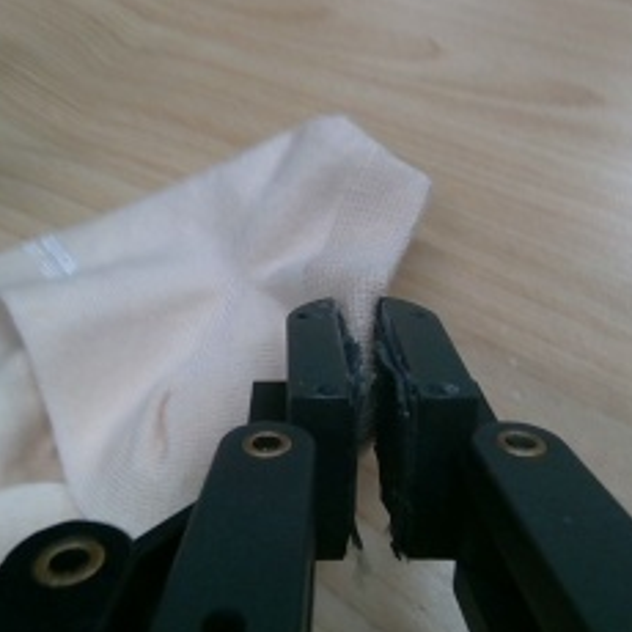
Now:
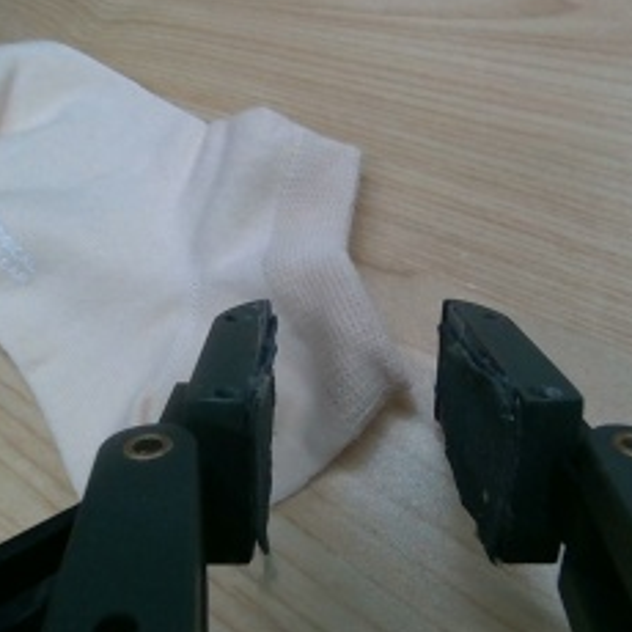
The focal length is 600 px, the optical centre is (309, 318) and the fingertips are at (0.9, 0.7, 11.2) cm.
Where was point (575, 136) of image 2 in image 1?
[606, 224]
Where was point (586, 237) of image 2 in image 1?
[620, 323]
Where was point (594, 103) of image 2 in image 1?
[622, 194]
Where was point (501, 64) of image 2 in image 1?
[535, 147]
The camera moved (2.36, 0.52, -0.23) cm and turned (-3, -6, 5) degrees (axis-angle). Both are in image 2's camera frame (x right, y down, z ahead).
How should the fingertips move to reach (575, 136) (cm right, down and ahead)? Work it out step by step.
In image 1: (606, 224)
Lens distortion: small
Corrected for the turn = (606, 224) rotated by (3, 6, -5) degrees = (681, 154)
Shift in x = 681 − 575 = 106 px
Pixels from centre = 681 − 309 = 372 px
Depth = (focal length × move right − pixels from centre × move ahead) / shift = (600 × 2.36 − 372 × (-0.23)) / 106 = (1416 − (-85.56)) / 106 = 1501.56 / 106 = 14.2 cm
Right of the camera = (x − centre x) × depth / focal length = (575 − 309) × 14.2 / 600 = 6.3 cm
Down from the camera = (y − centre y) × depth / focal length = (136 − 318) × 14.2 / 600 = -4.3 cm
Offset = (right, down, depth) − fingertips = (6.3, -4.3, 14.2) − (0.9, 0.7, 11.2) = (5.4, -5.0, 3.0) cm
Would the fingertips close on that exact spot? no
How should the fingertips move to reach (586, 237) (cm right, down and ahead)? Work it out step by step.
In image 1: (620, 323)
Lens distortion: small
Corrected for the turn = (620, 323) rotated by (3, 6, -5) degrees = (703, 259)
Shift in x = 703 − 586 = 117 px
Pixels from centre = 703 − 309 = 394 px
Depth = (focal length × move right − pixels from centre × move ahead) / shift = (600 × 2.36 − 394 × (-0.23)) / 117 = (1416 − (-90.62)) / 117 = 1506.62 / 117 = 12.9 cm
Right of the camera = (x − centre x) × depth / focal length = (586 − 309) × 12.9 / 600 = 6.0 cm
Down from the camera = (y − centre y) × depth / focal length = (237 − 318) × 12.9 / 600 = -1.7 cm
Offset = (right, down, depth) − fingertips = (6.0, -1.7, 12.9) − (0.9, 0.7, 11.2) = (5.1, -2.4, 1.7) cm
Would the fingertips close on that exact spot? no
